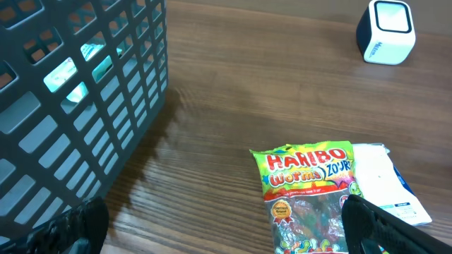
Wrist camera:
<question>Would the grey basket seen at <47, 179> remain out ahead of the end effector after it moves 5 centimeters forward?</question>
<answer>yes</answer>
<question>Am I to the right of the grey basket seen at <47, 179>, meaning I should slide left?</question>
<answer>yes</answer>
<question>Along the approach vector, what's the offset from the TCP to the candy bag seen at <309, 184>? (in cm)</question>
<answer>approximately 15 centimeters</answer>
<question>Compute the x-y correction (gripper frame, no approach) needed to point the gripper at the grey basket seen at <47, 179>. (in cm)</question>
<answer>left: 13 centimeters; down: 4 centimeters</answer>
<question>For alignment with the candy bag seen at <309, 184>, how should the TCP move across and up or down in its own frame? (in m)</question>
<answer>right: 0.10 meters; down: 0.12 meters</answer>
